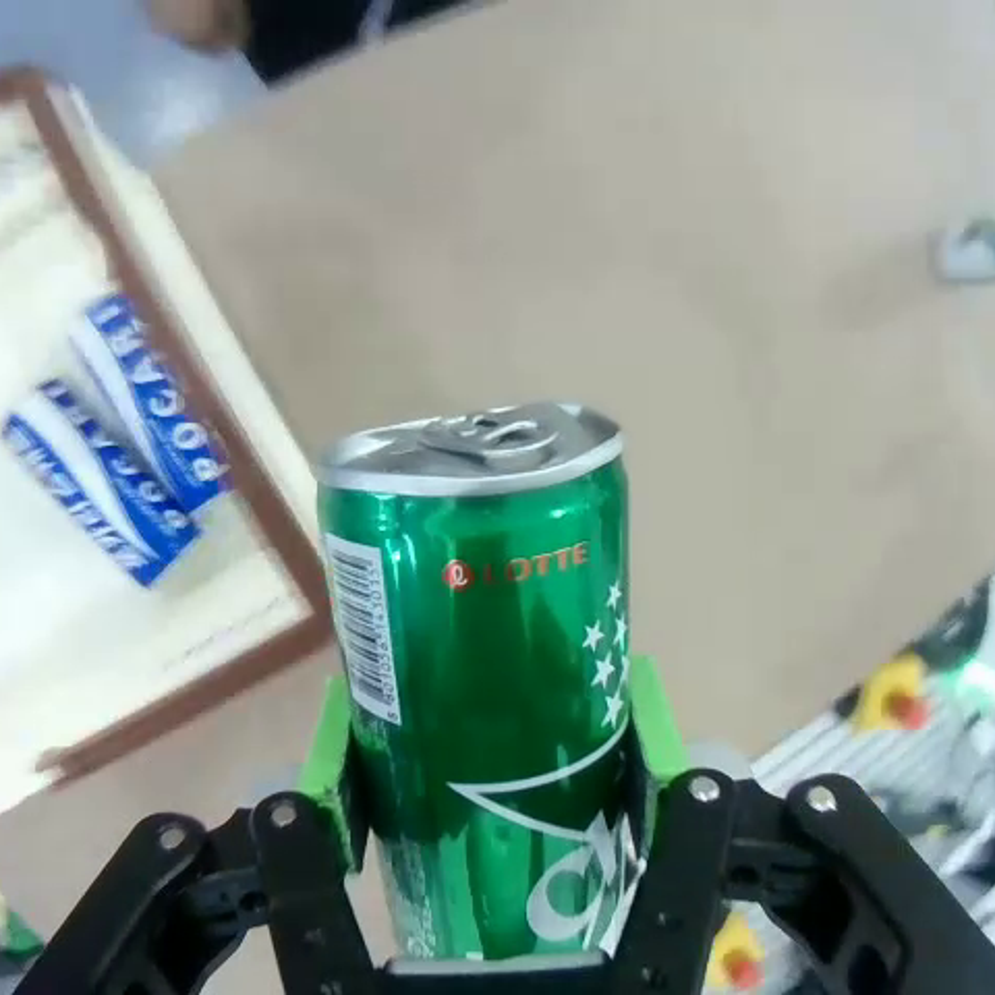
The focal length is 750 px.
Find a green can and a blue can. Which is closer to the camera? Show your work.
Green can: at (475, 529), depth ≈ 9.9 cm
Blue can: at (125, 508), depth ≈ 39.0 cm
Depths: 9.9 < 39.0
Closer to the camera: green can
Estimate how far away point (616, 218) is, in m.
0.46
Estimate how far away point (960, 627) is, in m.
0.73
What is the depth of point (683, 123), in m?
0.46
